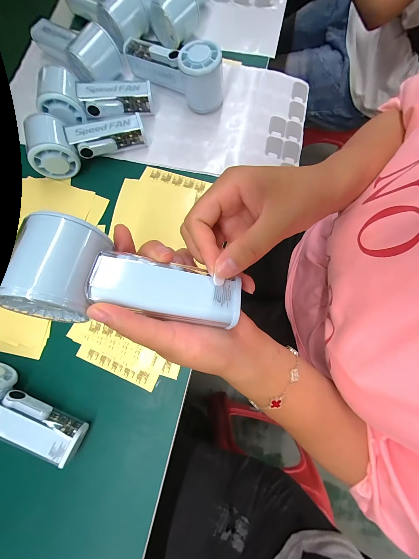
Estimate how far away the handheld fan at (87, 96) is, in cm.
31.4
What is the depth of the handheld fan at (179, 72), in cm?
32.1
